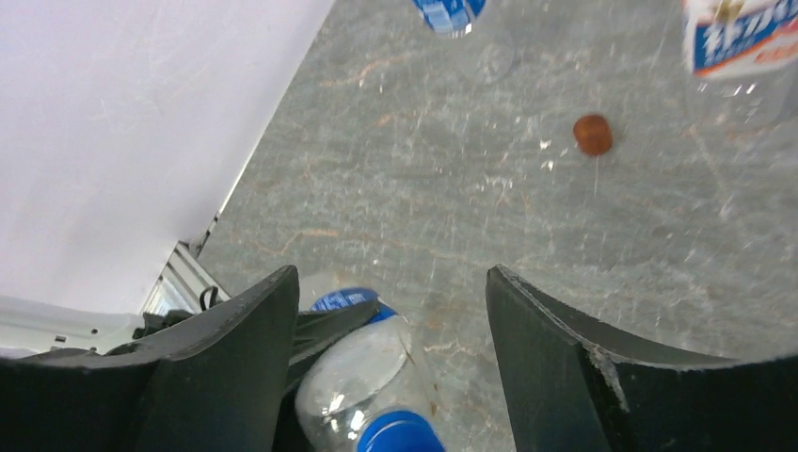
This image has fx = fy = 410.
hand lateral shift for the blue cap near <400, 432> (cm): right: 0.3
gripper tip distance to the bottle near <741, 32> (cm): 25.0
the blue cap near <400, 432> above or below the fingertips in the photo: below
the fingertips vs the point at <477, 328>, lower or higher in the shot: higher
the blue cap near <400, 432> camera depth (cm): 14.6
